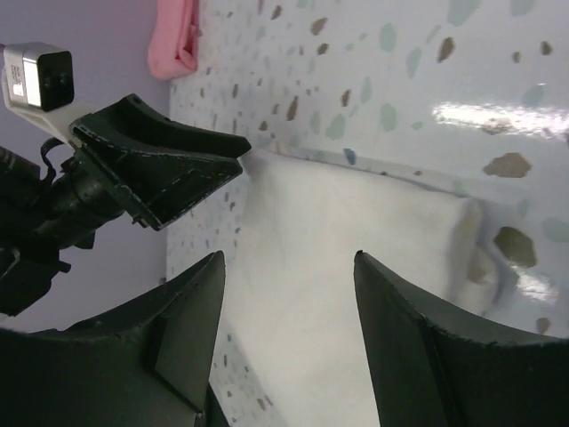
Q: I want to know how far the spot at (520, 212) is from the camera.
[A] 73 millimetres [B] 159 millimetres [C] 740 millimetres [D] 342 millimetres
A: B
Q: depth from camera for the pink shirt at (178, 36)
[A] 1826 millimetres [B] 981 millimetres [C] 283 millimetres [D] 527 millimetres
A: D
Q: How far is the spot at (389, 19) from me, looking through this camera?
[A] 216 millimetres [B] 121 millimetres
A: A
Q: I'd like the distance from the camera to the spot at (373, 43).
[A] 377 millimetres [B] 621 millimetres [C] 229 millimetres
A: C
Q: Measured from the camera, is the spot at (525, 291) farther than the spot at (241, 97)?
[A] Yes [B] No
A: B
Q: What distance is the spot at (451, 108) from the camera at?
[A] 294 millimetres [B] 185 millimetres
A: B
